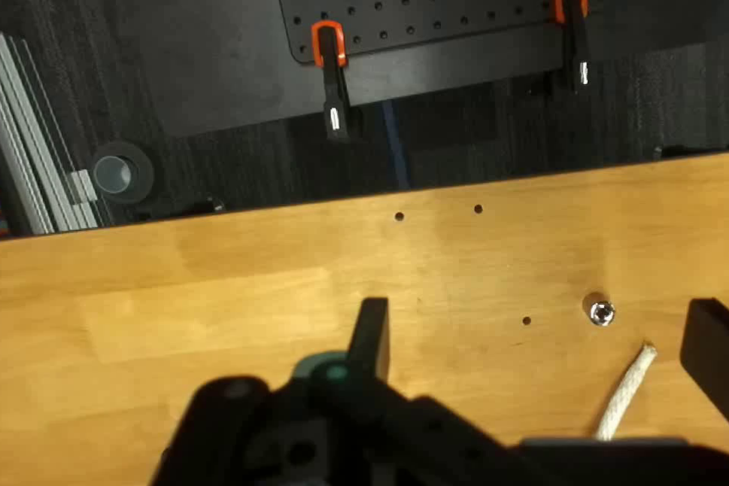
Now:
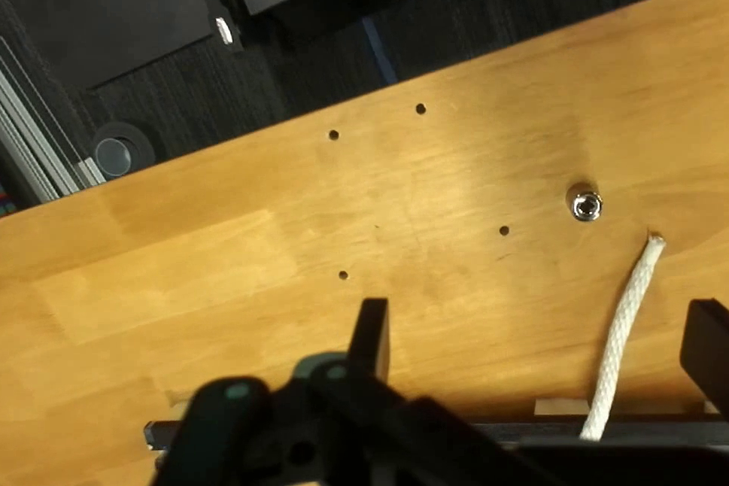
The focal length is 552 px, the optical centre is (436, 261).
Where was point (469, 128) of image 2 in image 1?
[514, 231]
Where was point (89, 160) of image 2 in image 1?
[83, 172]
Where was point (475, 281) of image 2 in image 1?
[493, 360]
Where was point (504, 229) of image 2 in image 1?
[526, 320]
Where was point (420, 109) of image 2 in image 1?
[477, 209]
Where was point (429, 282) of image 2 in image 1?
[453, 355]
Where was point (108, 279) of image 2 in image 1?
[155, 306]
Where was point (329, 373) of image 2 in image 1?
on the gripper
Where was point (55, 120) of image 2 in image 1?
[56, 128]
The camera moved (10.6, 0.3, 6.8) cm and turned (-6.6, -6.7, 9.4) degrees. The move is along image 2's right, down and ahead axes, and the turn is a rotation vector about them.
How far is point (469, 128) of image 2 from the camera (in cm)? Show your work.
In image 1: (514, 231)
Lens distortion: small
With the camera's turn undone = (514, 231) rotated by (6.6, 6.7, -9.4) degrees = (571, 147)
Parallax in x = 571 - 469 = 102 px
Pixels from centre = 571 - 436 = 135 px
Depth = (focal length * move right - pixels from centre * move ahead) / parallax = (552 * 10.6 - 135 * 6.8) / 102 = (5851.2 - 918) / 102 = 4933.2 / 102 = 48.4 cm
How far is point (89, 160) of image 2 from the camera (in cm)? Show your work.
In image 1: (83, 172)
Lens distortion: small
With the camera's turn undone = (83, 172) rotated by (6.6, 6.7, -9.4) degrees = (148, 165)
Parallax in x = 148 - 89 = 59 px
Pixels from centre = 148 - 436 = -288 px
Depth = (focal length * move right - pixels from centre * move ahead) / parallax = (552 * 10.6 - (-288) * 6.8) / 59 = (5851.2 - (-1958.4)) / 59 = 7809.6 / 59 = 132.4 cm
